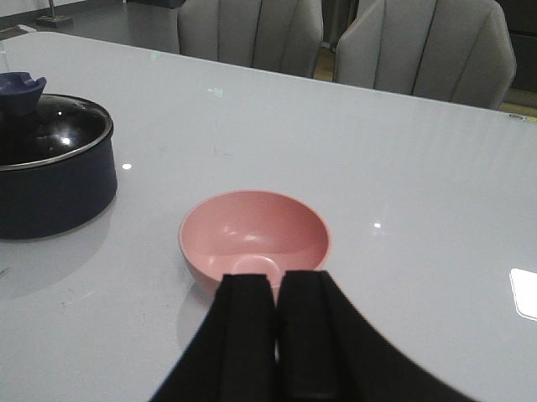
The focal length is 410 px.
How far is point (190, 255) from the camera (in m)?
0.360
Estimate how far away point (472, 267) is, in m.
0.432
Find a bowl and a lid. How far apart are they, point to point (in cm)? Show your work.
Bowl: at (243, 230), depth: about 41.8 cm
Lid: at (65, 125), depth: about 43.6 cm
Offset in the image plane: about 21.7 cm
Depth offset = 43.6 - 41.8 = 1.8 cm
Straight-line distance = sqrt(offset in the image plane^2 + depth offset^2) = sqrt(21.7^2 + 1.8^2) = 21.8 cm
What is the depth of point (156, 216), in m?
0.464
